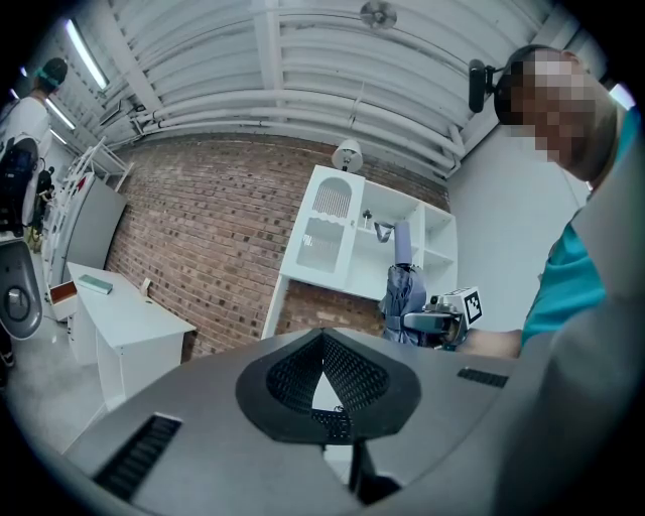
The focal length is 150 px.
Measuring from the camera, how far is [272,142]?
1230 mm

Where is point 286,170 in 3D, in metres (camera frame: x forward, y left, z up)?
(1.156, 0.297, 0.707)

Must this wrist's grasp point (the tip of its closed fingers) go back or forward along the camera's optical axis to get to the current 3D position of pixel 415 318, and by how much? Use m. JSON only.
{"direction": "forward", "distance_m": 0.096}

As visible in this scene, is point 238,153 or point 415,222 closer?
point 415,222

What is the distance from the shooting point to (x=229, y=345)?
83.6 centimetres

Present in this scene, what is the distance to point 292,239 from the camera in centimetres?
69.2

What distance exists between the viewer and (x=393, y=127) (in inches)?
39.90

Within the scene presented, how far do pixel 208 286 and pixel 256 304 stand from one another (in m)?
0.381

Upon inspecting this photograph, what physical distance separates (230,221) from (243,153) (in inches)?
28.14

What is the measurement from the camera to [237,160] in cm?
114.9

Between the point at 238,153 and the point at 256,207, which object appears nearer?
the point at 256,207

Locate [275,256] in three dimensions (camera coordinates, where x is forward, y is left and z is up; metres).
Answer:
(0.993, 0.313, -0.004)

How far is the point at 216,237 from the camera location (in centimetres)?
98.2

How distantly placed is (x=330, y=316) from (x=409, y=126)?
1.503 meters

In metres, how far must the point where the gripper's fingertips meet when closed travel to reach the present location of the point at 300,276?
0.559

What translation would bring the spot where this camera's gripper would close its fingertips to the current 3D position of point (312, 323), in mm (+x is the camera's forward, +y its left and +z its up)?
(807, 69, -371)

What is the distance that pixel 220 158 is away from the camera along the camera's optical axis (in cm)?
114.4

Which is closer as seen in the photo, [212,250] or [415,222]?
[415,222]

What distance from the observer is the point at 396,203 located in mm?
906

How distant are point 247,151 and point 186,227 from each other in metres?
0.865

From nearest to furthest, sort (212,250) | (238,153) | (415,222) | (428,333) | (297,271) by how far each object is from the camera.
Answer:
(428,333), (297,271), (415,222), (212,250), (238,153)

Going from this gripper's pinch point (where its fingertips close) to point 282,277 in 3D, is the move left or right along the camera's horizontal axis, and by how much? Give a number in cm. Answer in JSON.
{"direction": "left", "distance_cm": 19.3}

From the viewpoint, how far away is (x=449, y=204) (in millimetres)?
1259

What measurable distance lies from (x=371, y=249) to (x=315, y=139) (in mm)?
1196

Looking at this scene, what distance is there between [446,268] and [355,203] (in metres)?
0.728

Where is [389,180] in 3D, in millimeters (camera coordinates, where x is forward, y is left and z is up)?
(1235, -604, 678)

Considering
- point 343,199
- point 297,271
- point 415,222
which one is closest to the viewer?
point 297,271
